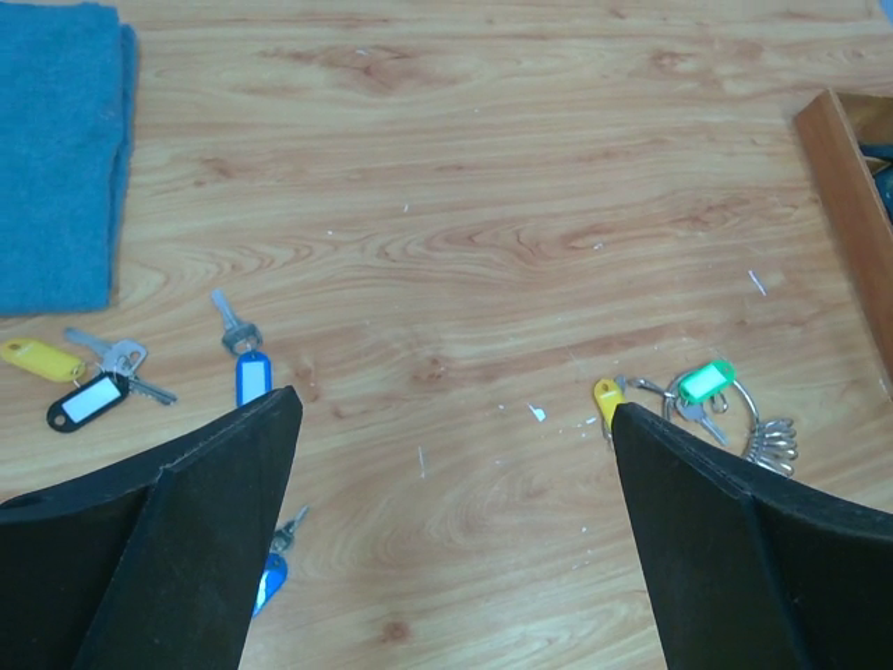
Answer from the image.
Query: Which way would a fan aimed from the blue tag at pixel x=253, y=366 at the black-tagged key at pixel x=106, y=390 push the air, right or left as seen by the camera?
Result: Left.
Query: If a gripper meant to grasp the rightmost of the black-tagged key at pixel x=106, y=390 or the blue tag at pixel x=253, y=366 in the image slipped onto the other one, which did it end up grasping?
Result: The black-tagged key.
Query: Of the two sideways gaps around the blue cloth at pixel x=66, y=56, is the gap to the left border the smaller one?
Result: Yes.
